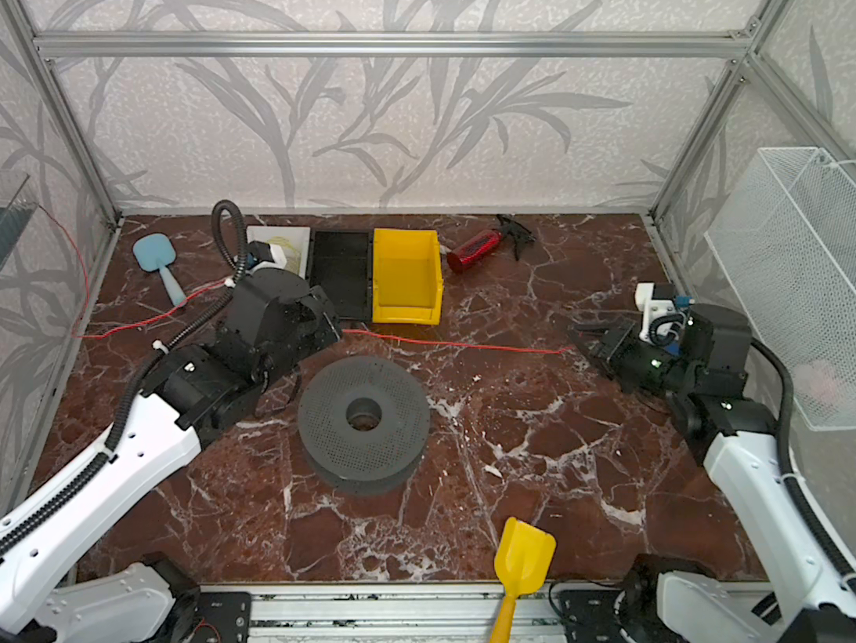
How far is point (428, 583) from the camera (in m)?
0.79
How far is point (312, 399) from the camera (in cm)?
89.6
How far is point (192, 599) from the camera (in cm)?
66.9
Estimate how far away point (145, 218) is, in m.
1.24
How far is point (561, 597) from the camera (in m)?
0.77
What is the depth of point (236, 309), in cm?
53.8
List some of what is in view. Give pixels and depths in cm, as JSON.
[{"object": "grey cable spool", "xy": [366, 463], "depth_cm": 82.5}, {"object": "red black spray bottle", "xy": [469, 248], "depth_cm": 112.7}, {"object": "yellow toy shovel", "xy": [523, 558], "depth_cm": 79.6}]
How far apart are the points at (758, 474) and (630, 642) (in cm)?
36.2
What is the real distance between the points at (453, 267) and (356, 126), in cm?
33.5
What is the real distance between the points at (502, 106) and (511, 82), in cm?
4.9
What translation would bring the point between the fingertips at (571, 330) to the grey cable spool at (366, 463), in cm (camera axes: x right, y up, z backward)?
-29.1, -19.0, -0.5
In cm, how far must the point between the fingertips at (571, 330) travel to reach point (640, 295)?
10.3
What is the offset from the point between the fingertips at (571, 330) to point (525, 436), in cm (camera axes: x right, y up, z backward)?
-3.6, -18.1, -10.1
